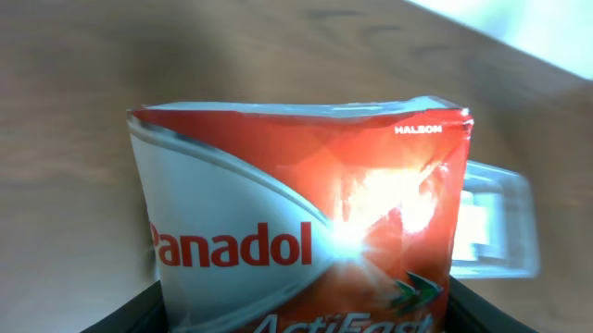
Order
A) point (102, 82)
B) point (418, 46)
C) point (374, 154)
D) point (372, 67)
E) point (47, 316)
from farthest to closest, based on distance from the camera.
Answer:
point (418, 46), point (372, 67), point (102, 82), point (47, 316), point (374, 154)

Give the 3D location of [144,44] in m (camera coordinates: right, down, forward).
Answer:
(-0.163, -0.129, 0.313)

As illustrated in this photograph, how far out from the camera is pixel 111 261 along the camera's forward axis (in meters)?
0.266

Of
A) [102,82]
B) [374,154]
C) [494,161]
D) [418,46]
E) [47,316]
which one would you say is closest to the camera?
[374,154]

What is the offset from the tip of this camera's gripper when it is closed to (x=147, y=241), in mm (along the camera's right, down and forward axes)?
(-142, 37, 188)

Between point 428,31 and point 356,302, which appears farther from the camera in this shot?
point 428,31

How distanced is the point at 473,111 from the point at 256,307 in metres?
0.614

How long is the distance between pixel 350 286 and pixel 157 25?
35.5 cm

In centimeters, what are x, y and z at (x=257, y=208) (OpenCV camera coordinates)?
(-0.9, 0.8, 6.2)

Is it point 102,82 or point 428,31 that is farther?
point 428,31

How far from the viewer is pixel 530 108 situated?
66.7cm

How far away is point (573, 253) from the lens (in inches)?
24.72

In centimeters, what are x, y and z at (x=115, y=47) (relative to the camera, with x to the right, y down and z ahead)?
(-18.5, -12.1, 30.0)

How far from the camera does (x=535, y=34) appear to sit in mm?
665

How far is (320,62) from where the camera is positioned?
0.415 meters

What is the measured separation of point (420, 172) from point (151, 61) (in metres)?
0.328

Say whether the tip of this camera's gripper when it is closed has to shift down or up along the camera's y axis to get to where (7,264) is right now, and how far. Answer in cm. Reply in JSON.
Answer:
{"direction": "down", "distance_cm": 4.3}

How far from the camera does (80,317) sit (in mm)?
249

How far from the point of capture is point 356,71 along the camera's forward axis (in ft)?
1.455

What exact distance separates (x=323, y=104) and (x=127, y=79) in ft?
0.759

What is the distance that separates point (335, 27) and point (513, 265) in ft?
1.677

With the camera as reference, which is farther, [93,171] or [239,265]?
[93,171]

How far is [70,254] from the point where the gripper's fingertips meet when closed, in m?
0.254

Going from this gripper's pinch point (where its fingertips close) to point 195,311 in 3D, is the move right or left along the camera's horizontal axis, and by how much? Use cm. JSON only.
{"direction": "left", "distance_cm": 2.2}

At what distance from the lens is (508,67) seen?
656 millimetres

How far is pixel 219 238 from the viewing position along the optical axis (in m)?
0.063
